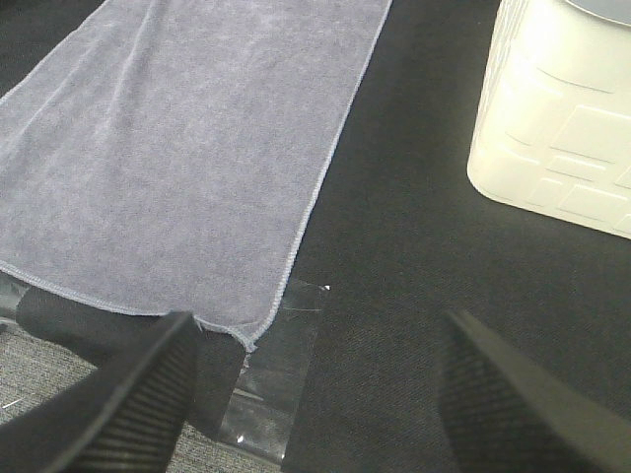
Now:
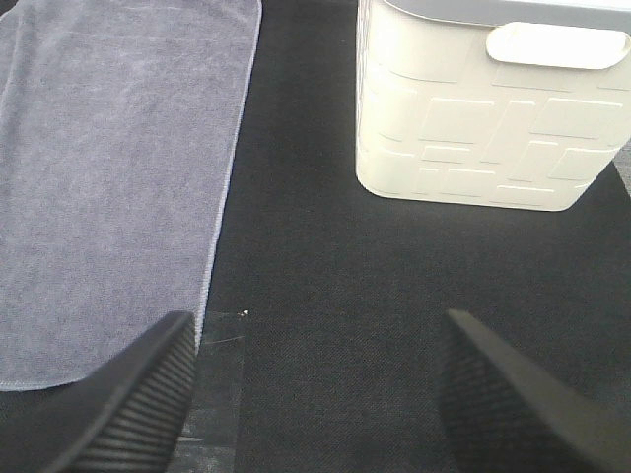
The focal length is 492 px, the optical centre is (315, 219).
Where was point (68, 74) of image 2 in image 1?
[201, 18]
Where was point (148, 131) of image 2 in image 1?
[265, 88]
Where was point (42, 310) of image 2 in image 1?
[143, 242]
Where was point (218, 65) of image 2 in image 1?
[344, 31]
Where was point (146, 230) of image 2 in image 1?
[247, 185]
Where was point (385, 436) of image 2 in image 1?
[446, 447]
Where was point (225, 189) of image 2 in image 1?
[328, 160]
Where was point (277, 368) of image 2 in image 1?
[348, 349]
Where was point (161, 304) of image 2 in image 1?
[249, 260]
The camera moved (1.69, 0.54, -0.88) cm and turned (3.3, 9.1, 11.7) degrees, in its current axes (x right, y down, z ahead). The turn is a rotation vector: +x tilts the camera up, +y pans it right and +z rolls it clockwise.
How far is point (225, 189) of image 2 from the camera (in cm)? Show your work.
Same point in image 1: (328, 160)
Lens distortion: small
Corrected for the turn = (328, 160) rotated by (-3.3, -9.1, -11.7) degrees = (241, 195)
Shift in x = 241 - 225 = 16 px
Pixels from centre = 241 - 315 = -74 px
Depth = (focal length * move right - pixels from centre * move ahead) / shift = (492 * 1.69 - (-74) * (-0.88)) / 16 = (831.48 - 65.12) / 16 = 766.36 / 16 = 47.9 cm
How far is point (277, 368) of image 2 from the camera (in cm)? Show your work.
Same point in image 1: (348, 349)
Lens distortion: small
Corrected for the turn = (348, 349) rotated by (-3.3, -9.1, -11.7) degrees = (299, 378)
Shift in x = 299 - 277 = 22 px
Pixels from centre = 299 - 315 = -16 px
Depth = (focal length * move right - pixels from centre * move ahead) / shift = (492 * 1.69 - (-16) * (-0.88)) / 22 = (831.48 - 14.08) / 22 = 817.4 / 22 = 37.2 cm
